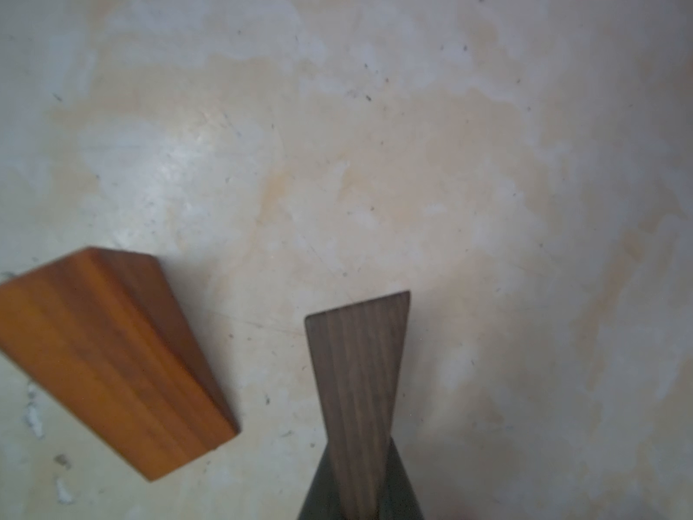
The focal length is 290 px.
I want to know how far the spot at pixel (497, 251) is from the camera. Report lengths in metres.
Depth: 0.114 metres.
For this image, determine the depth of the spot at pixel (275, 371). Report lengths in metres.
The camera is 0.103 metres from the spot at pixel (275, 371).
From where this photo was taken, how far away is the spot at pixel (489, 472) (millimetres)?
Looks like 109 millimetres.
